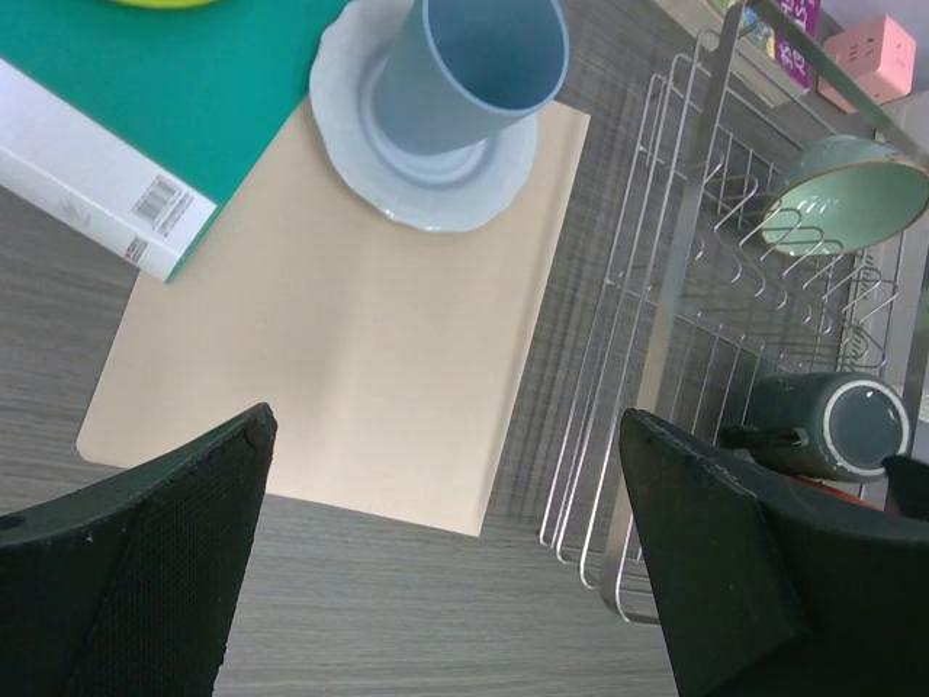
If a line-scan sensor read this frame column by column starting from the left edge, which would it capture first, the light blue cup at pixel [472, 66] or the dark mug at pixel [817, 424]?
The light blue cup

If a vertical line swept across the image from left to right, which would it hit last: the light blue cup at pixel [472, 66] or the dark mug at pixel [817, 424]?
The dark mug

